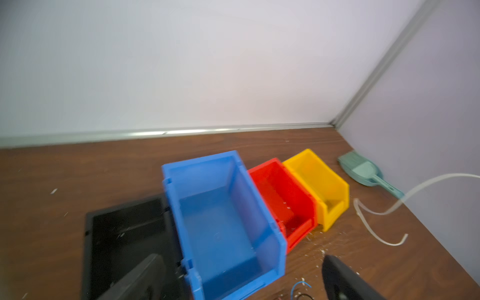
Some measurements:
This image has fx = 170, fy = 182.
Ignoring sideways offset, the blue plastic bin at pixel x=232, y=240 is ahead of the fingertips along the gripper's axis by 7.6 inches.
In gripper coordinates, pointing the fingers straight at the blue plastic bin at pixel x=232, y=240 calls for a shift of 0.7 inches left and 8.5 inches down.
